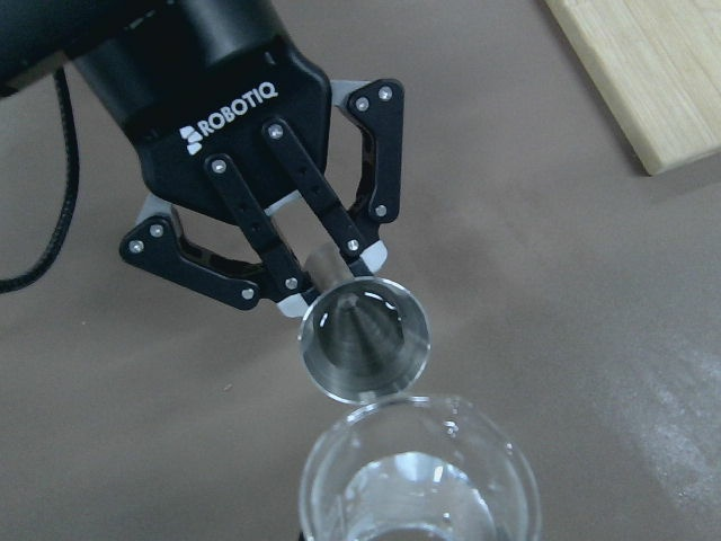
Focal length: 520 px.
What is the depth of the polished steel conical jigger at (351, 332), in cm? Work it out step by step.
True size ~ 4.7 cm
Opposite edges: (310, 308), (421, 373)
Apparent size = sqrt((421 - 310)**2 + (373 - 308)**2) = 129 px
Depth = focal length * true size / apparent size = 520 * 4.7 / 129 = 18.9 cm
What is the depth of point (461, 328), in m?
0.333
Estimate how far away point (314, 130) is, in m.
0.206
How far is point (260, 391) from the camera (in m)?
0.328
